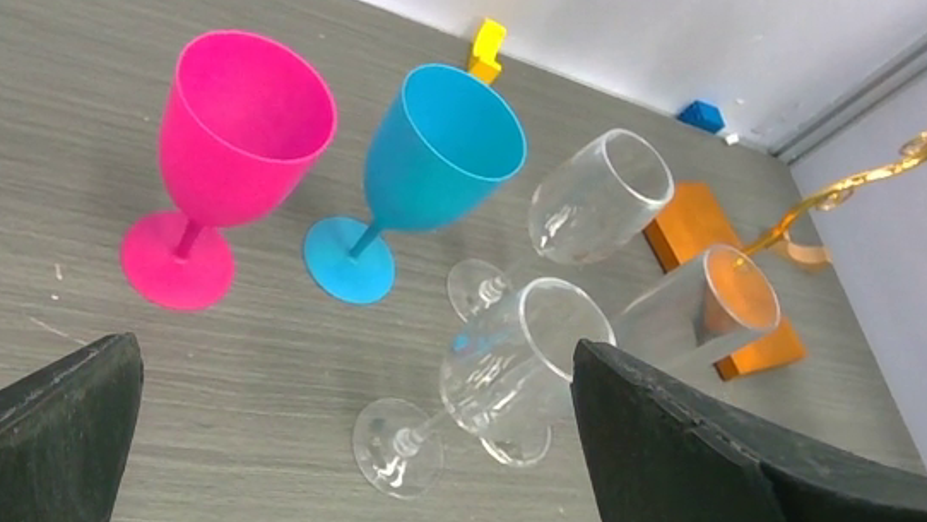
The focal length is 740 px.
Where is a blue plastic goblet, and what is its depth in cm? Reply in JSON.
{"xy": [430, 168], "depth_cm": 41.2}
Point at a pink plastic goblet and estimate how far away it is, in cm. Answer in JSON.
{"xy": [248, 117], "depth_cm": 42.4}
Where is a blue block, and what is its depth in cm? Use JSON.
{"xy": [702, 115], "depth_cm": 91.5}
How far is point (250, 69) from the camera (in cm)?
40.1
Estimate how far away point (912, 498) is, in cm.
6.8
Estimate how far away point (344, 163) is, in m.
0.607
